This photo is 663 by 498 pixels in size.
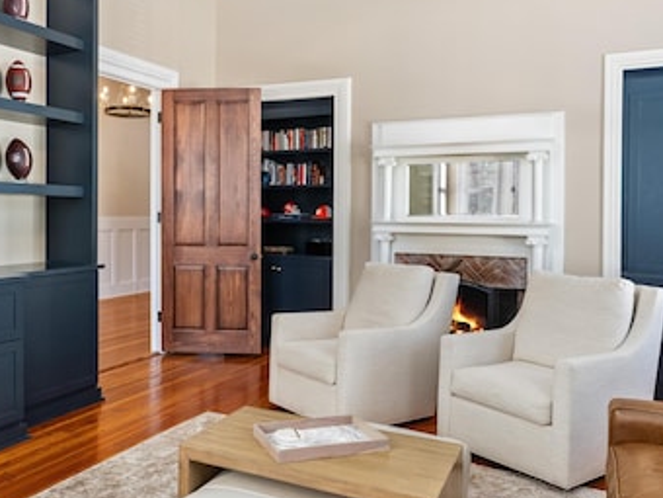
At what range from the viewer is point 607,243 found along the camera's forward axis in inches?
182

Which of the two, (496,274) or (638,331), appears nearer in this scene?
(638,331)

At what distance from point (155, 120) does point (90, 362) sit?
2.27 metres

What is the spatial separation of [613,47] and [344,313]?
8.70 ft

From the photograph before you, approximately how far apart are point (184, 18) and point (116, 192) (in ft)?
11.7

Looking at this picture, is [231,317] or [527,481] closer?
[527,481]

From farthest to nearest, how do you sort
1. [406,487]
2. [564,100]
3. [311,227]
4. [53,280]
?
[311,227] > [564,100] > [53,280] > [406,487]

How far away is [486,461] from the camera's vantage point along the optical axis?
3147 millimetres

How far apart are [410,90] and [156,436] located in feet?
11.0

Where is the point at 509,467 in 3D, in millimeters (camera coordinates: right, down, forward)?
(806, 1008, 3008)

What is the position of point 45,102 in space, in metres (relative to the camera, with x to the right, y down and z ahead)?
(-1.84, -0.94, 3.76)

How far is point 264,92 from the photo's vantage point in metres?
5.60

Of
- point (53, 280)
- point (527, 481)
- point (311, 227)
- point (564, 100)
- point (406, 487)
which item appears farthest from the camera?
point (311, 227)

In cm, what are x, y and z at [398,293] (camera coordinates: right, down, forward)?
(39, 27, 385)

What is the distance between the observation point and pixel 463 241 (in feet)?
16.5

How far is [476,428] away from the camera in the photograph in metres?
3.09

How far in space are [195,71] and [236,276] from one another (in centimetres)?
194

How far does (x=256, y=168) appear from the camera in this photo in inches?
202

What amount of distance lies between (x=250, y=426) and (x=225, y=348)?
10.1 ft

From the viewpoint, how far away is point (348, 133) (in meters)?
5.32

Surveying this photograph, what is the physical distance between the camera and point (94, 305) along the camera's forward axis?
12.2 ft

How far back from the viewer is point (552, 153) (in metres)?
4.71
